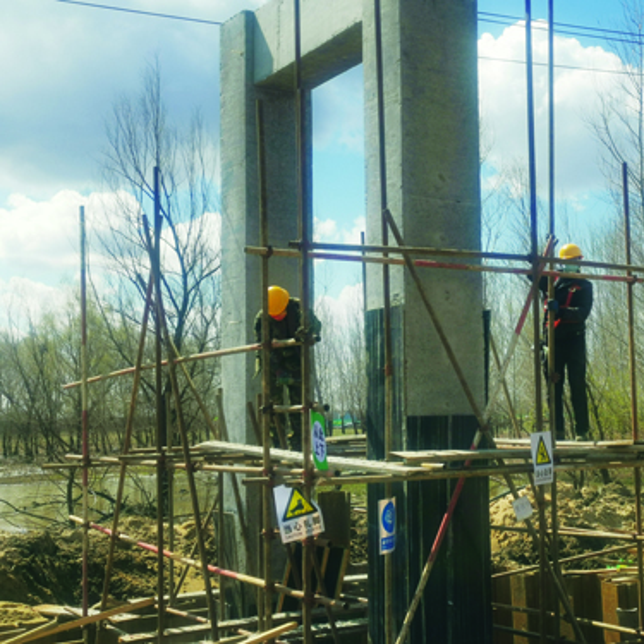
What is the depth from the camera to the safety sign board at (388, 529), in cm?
556.6
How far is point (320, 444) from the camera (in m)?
5.207
